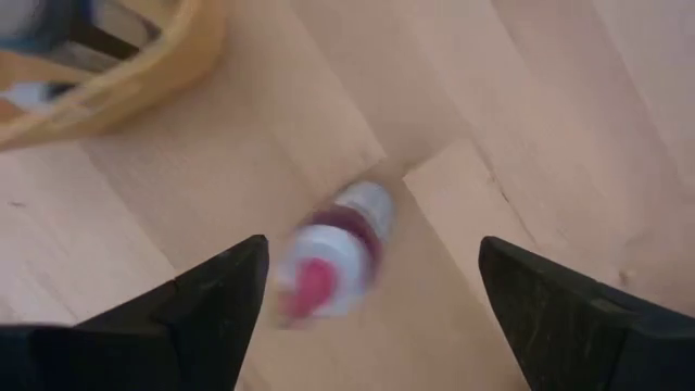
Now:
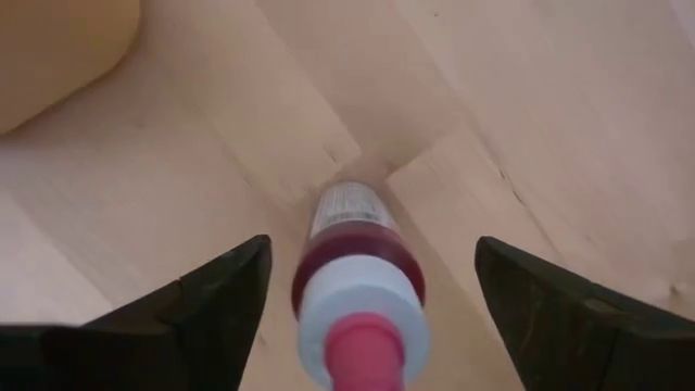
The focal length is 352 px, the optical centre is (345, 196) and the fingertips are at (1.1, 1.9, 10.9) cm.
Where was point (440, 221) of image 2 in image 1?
[442, 211]
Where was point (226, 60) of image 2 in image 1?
[286, 77]
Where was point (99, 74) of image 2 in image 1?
[191, 83]
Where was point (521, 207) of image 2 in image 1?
[506, 204]
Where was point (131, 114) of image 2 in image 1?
[210, 116]
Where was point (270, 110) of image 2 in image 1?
[316, 118]
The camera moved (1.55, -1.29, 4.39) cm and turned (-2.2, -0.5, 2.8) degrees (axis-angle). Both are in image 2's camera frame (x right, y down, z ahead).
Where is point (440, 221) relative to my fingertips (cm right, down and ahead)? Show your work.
Match in image 1: (442, 211)
Lens distortion: small
Corrected for the turn = (442, 211) rotated by (2.2, 0.5, -2.8) degrees = (446, 193)
Shift in y = 193 - 221 = -28 px
Pixels from centre = 193 - 196 = -3 px
Depth = (focal length * move down - pixels from centre * move ahead) / shift = (352 * (-1.29) - (-3) * 4.39) / (-28) = (-454.08 - (-13.17)) / (-28) = -440.91 / (-28) = 15.7 cm
Right of the camera = (x - centre x) * depth / focal length = (440 - 345) * 15.7 / 352 = 4.2 cm
Down from the camera = (y - centre y) * depth / focal length = (221 - 196) * 15.7 / 352 = 1.1 cm
Offset = (right, down, depth) - fingertips = (4.2, 1.1, 15.7) - (1.1, 1.9, 10.9) = (3.1, -0.8, 4.8) cm
Is that point where the fingertips would close? no
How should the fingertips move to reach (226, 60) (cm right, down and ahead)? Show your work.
Match in image 1: (286, 77)
Lens distortion: small
Corrected for the turn = (286, 77) rotated by (2.2, 0.5, -2.8) degrees = (282, 65)
Shift in x = 282 - 226 = 56 px
Pixels from centre = 282 - 345 = -63 px
Depth = (focal length * move right - pixels from centre * move ahead) / shift = (352 * 1.55 - (-63) * 4.39) / 56 = (545.6 - (-276.57)) / 56 = 822.17 / 56 = 14.7 cm
Right of the camera = (x - centre x) * depth / focal length = (226 - 345) * 14.7 / 352 = -5.0 cm
Down from the camera = (y - centre y) * depth / focal length = (60 - 196) * 14.7 / 352 = -5.7 cm
Offset = (right, down, depth) - fingertips = (-5.0, -5.7, 14.7) - (1.1, 1.9, 10.9) = (-6.1, -7.6, 3.8) cm
Is that point where the fingertips would close? no
